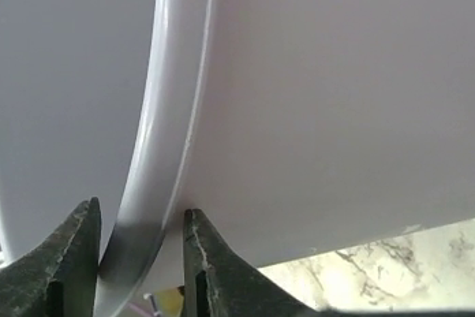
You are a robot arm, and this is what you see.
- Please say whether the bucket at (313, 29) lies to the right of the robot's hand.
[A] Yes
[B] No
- A
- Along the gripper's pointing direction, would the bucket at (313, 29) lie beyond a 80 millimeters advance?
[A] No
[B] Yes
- A
